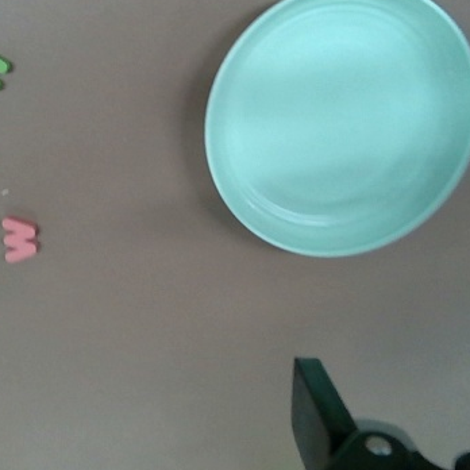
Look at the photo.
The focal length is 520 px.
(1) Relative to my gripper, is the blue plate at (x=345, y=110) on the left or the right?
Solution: Right.
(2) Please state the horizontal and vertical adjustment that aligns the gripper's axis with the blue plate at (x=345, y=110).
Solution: Right 0.135 m and up 0.084 m.
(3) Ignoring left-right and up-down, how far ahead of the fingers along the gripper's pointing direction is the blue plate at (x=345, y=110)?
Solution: 0.231 m.
